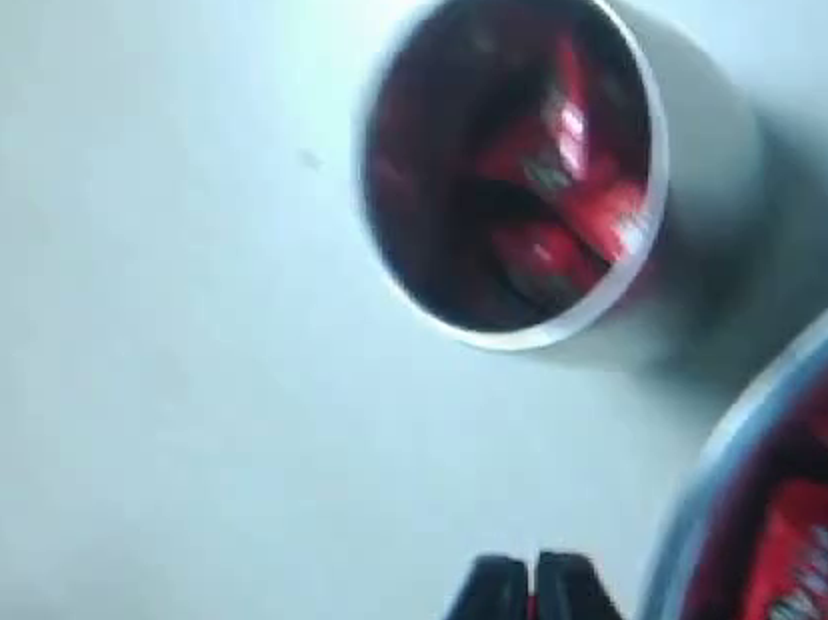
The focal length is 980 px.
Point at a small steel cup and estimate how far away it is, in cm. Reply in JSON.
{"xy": [707, 183], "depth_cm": 18.1}
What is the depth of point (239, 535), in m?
0.322
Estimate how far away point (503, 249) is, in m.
0.213
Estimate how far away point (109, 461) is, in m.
0.352
